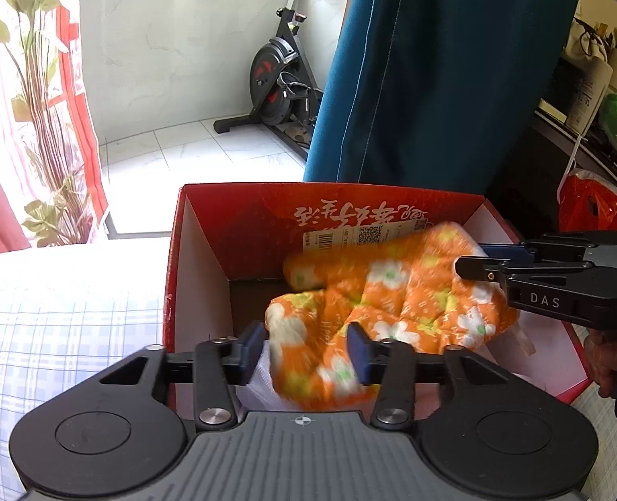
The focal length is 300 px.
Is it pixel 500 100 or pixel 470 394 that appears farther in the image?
pixel 500 100

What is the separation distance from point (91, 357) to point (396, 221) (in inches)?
13.11

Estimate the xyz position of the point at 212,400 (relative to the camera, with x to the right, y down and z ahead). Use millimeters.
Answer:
(-24, 37, 65)

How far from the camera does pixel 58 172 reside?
0.483 meters

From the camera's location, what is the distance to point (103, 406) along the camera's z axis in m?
0.052

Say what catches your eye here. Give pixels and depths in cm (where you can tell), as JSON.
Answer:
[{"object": "checked cloth", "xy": [68, 315], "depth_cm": 24.6}, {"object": "open red cardboard box", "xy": [245, 223], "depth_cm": 24.9}, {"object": "red plastic bag", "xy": [591, 202]}, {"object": "exercise bike", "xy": [285, 86], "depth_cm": 104.5}, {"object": "blue curtain", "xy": [430, 86], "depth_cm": 29.5}]

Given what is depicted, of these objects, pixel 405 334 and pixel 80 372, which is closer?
pixel 405 334

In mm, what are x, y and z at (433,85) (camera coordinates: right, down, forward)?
(147, -195, 294)

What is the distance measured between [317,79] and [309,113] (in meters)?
0.169

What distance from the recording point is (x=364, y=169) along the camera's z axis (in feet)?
1.229

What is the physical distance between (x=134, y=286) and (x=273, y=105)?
1425 millimetres

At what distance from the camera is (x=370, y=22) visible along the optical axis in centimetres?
23.1

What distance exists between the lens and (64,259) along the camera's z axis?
0.294 m

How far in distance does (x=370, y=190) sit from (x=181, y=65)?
1712mm

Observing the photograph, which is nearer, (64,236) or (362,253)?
(362,253)

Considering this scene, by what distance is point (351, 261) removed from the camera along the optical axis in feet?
0.842

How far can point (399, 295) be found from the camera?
222mm

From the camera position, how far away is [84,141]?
567mm
